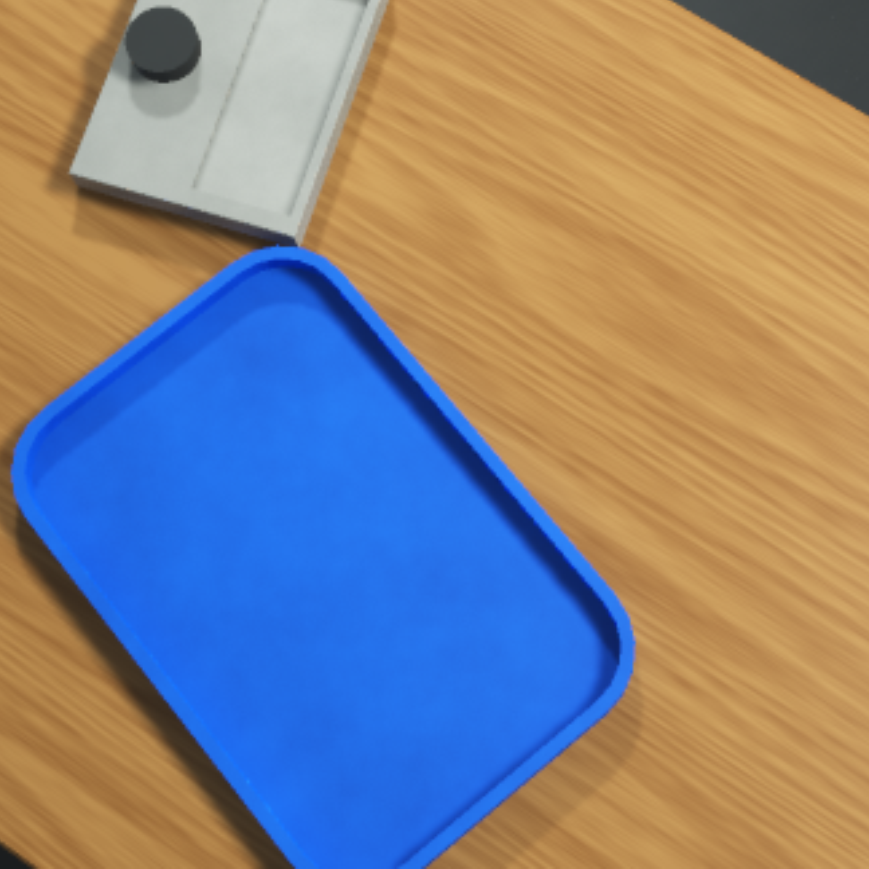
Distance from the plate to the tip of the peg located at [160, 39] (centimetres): 1.3 cm
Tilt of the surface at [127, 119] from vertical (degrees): 90 deg
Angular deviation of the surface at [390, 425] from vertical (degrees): 90 deg
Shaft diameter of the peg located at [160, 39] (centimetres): 3.7 cm
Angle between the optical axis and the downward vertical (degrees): 15 deg
